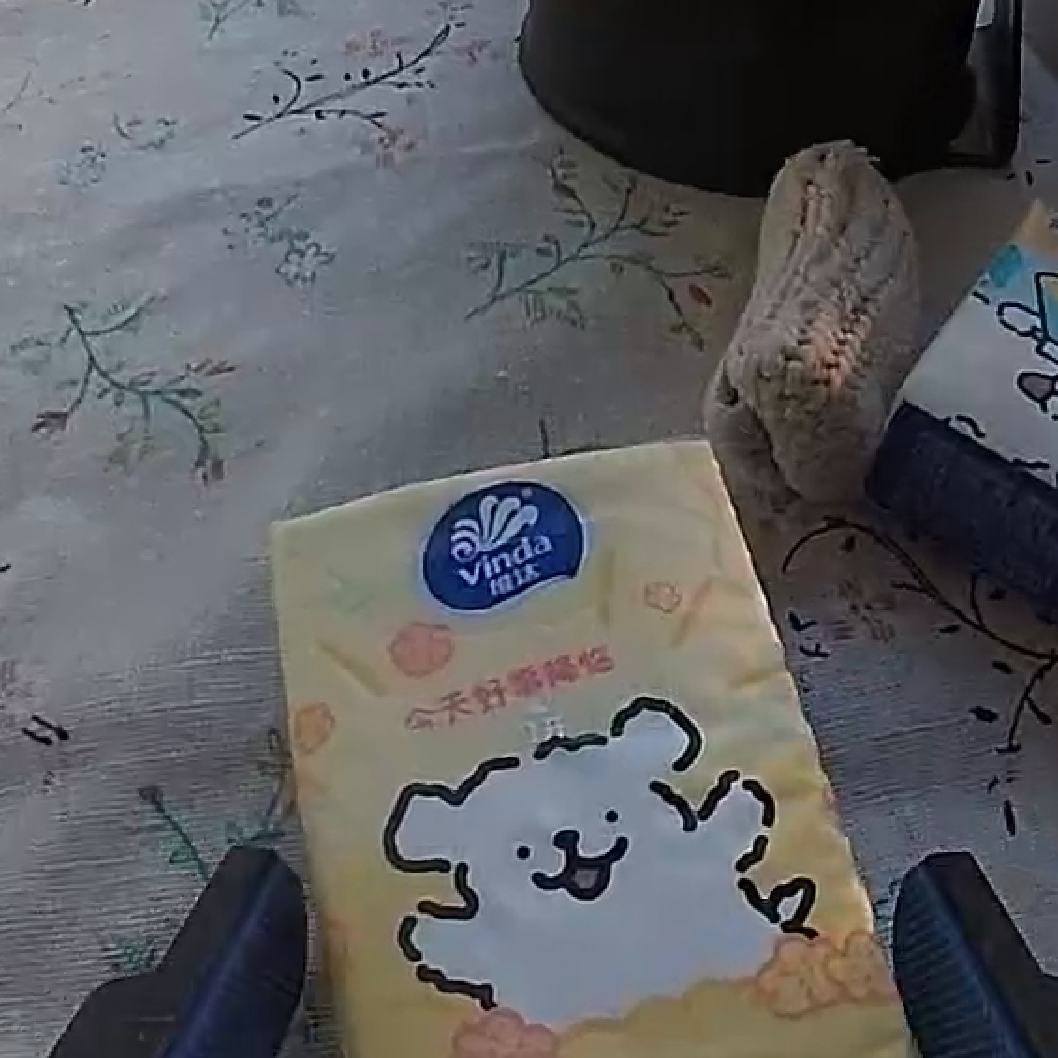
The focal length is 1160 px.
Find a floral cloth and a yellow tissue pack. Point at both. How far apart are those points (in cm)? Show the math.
Floral cloth: pixel (77, 182), depth ≈ 19.2 cm
Yellow tissue pack: pixel (587, 892), depth ≈ 10.6 cm
Gap across the image ≈ 14.1 cm
Depth gap = 19.2 - 10.6 = 8.6 cm
Distance = √(gap across the image² + depth gap²) = √(14.1² + 8.6²) = 16.5 cm
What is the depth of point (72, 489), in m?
0.16
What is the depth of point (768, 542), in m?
0.16
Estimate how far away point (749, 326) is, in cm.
14.9
